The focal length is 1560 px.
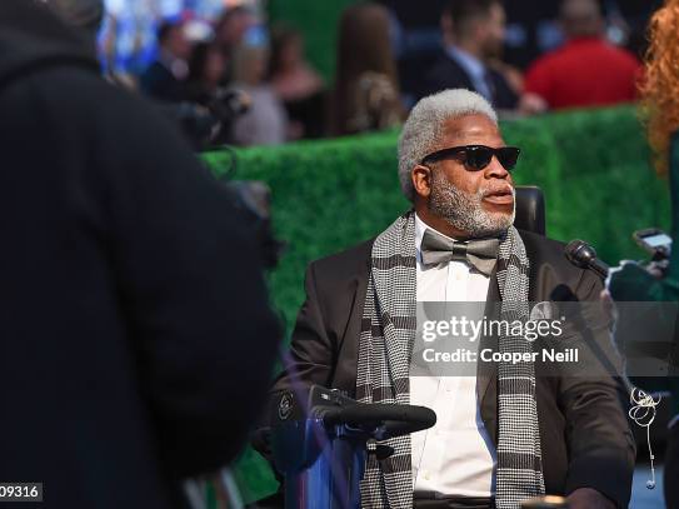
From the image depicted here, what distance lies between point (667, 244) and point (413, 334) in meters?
0.80

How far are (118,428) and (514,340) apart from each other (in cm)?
206

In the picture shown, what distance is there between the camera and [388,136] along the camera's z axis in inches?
306

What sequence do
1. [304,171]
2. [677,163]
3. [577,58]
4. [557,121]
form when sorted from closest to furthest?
[677,163]
[304,171]
[557,121]
[577,58]

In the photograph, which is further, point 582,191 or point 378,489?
point 582,191

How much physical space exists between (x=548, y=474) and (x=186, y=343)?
207cm

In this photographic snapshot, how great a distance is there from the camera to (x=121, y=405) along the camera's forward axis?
2.41m

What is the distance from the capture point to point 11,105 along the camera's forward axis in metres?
2.38

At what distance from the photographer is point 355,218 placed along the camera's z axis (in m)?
7.23

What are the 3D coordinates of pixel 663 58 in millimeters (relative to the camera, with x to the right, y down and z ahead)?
(887, -538, 4286)

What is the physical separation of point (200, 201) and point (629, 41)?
11.8 meters

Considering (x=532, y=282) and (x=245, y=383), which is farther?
(x=532, y=282)

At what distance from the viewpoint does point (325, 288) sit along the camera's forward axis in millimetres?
4520

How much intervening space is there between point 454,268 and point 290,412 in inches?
33.2

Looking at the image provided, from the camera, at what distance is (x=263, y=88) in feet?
37.6

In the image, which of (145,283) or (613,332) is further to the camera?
(613,332)

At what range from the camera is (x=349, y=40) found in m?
9.30

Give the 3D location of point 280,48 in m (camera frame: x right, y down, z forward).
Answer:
(-0.45, -1.58, 11.96)

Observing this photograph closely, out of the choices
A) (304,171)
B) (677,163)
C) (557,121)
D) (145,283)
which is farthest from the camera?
(557,121)

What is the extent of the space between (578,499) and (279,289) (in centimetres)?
296

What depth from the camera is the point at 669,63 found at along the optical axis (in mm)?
4250

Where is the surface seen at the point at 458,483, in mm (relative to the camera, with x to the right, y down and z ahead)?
(323, 622, 4254)

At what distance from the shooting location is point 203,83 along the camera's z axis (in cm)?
1022
